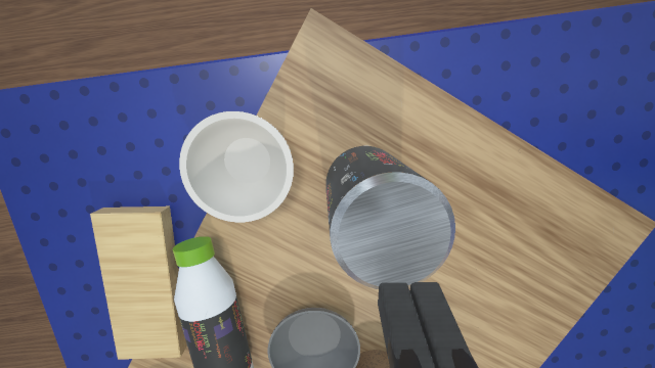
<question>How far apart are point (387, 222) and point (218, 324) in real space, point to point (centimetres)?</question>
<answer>18.1cm</answer>
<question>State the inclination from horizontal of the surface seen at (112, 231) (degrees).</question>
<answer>0 deg</answer>
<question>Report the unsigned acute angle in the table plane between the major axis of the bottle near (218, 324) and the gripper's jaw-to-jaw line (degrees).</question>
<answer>82 deg</answer>
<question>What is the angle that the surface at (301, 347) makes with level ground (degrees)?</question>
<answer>1 deg</answer>
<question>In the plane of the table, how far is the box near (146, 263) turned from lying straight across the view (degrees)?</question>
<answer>89 deg</answer>
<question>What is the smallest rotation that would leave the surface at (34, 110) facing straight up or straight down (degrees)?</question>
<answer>0 deg</answer>
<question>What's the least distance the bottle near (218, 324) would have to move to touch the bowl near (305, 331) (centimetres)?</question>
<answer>1.7cm</answer>
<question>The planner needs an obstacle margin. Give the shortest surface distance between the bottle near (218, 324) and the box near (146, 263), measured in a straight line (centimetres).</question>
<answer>0.8cm</answer>
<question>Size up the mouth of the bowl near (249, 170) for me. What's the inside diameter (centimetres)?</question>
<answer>7.2cm</answer>
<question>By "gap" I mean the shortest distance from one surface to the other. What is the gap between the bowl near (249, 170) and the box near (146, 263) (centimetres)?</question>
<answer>4.4cm</answer>
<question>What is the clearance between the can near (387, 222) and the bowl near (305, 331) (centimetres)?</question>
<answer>8.1cm</answer>
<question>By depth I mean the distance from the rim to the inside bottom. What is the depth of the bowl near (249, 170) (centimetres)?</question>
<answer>3.6cm</answer>
